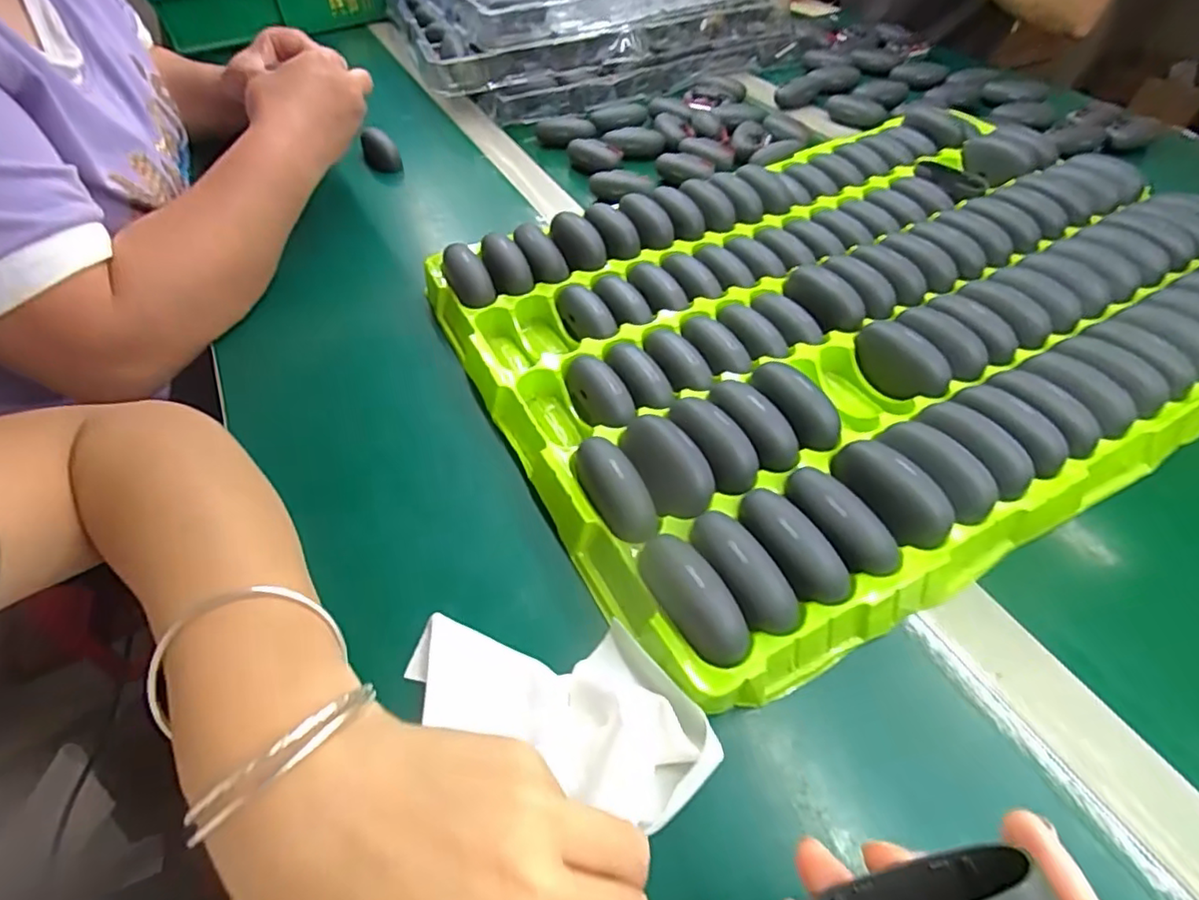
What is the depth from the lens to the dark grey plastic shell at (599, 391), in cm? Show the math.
Opposite edges: (576, 357), (620, 427)
Real size parallel to the image plane ≈ 5.2 cm
Apparent size = √((620 - 576)² + (427 - 357)²) = 83 px
Focal length ≈ 610 px
Distance from the camera = focal length · real size / apparent size = 610 · 5.2 / 83 = 38.2 cm
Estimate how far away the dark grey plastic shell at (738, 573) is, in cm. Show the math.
Opposite edges: (705, 513), (789, 634)
Real size parallel to the image plane ≈ 7.0 cm
Apparent size = √((789 - 705)² + (634 - 513)²) = 147 px
Distance from the camera = focal length · real size / apparent size = 610 · 7.0 / 147 = 29.0 cm
